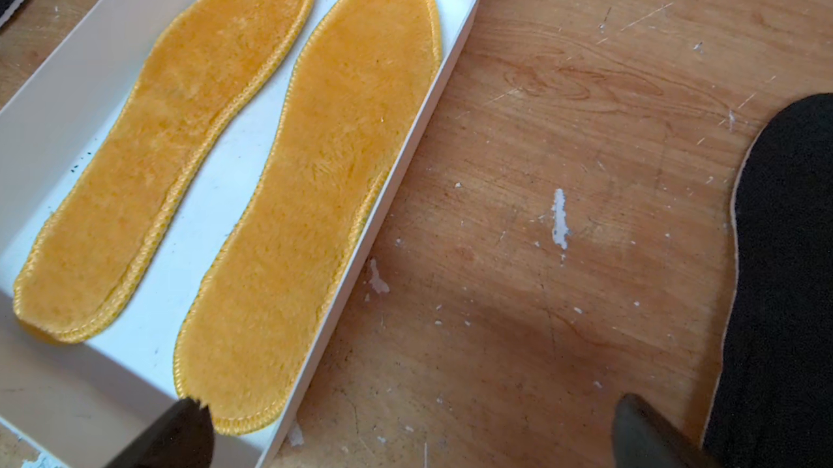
Seen from the hand camera, aiming at the yellow insole located at column 218, row 51 calls for a shift up.
With respect to the gripper tips, the lateral displacement of the black insole located at column 822, row 417 is 6 in to the right.
The black insole located at column 822, row 417 appears at a camera distance of 6 in.
Depth-wise, along the approach, the yellow insole located at column 218, row 51 lies in front of the fingers by 7 in.
For the fingers to line up with the yellow insole located at column 218, row 51, the hand should shift 4 in to the left.
